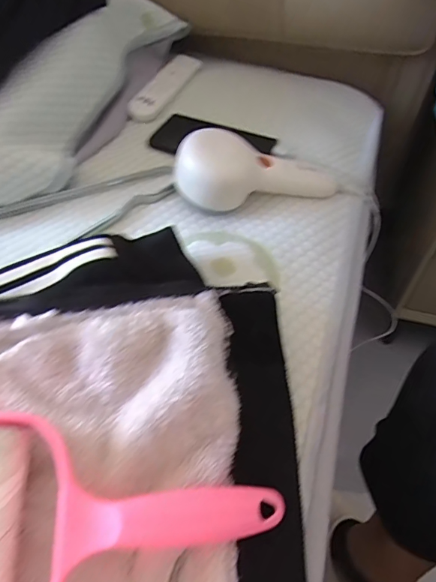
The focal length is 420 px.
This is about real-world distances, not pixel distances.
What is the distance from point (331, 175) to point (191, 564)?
1.262 ft

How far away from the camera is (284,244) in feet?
1.35

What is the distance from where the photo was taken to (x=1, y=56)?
0.42 meters

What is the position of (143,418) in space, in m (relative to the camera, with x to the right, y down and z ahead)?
(-0.044, 0.076, 0.251)

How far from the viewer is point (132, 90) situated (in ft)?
1.83

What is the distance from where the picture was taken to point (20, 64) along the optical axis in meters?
0.44

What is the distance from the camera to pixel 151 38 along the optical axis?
1.929 ft

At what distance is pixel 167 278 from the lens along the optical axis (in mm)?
313

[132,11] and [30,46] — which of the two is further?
[132,11]

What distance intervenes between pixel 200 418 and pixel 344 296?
0.20 meters

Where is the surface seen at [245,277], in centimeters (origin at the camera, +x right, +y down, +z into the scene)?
(2.5, -1.3, 38.9)

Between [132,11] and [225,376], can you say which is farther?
[132,11]

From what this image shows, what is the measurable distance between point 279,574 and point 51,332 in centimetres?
20.8

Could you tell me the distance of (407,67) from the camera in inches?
23.47

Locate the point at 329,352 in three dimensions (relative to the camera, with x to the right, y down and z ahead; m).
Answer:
(0.092, 0.051, 0.350)

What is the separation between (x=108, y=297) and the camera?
29.2 centimetres

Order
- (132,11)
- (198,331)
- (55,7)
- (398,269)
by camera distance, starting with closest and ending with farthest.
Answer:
(198,331)
(55,7)
(132,11)
(398,269)

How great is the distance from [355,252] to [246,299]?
16.6cm

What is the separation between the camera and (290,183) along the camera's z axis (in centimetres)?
44.2

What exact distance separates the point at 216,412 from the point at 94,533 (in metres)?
0.09

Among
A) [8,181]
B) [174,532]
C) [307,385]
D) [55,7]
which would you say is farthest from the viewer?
[55,7]

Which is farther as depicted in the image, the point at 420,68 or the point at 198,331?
the point at 420,68

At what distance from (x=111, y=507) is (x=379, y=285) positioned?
1106 millimetres
